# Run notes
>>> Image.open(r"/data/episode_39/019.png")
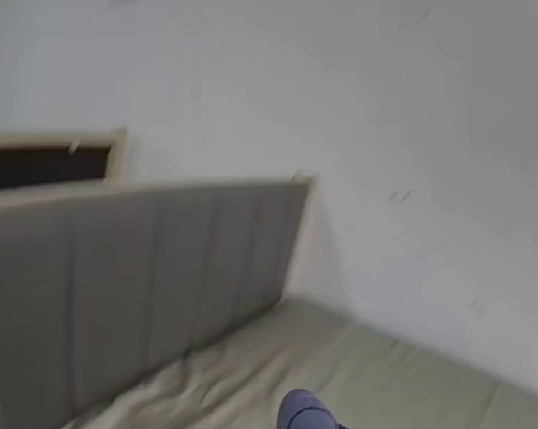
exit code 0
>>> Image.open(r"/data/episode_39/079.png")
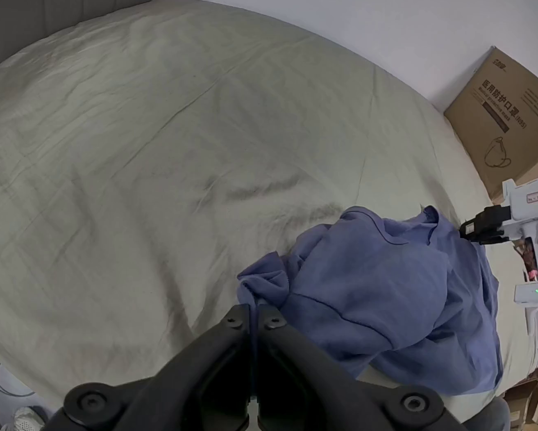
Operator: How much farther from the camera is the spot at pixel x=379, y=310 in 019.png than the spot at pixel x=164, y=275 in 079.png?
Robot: 37.8 inches
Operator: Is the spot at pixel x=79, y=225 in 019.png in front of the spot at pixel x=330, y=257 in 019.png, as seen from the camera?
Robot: yes
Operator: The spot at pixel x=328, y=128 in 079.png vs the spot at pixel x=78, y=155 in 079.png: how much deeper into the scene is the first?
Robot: 6.5 inches
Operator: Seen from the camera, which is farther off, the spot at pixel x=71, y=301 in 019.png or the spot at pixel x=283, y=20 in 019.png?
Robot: the spot at pixel x=283, y=20 in 019.png
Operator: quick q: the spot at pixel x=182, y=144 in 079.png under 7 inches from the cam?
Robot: no
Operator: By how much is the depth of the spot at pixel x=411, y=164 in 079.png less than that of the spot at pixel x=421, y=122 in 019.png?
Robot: 24.9 inches
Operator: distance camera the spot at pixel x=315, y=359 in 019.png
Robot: 34.4 inches
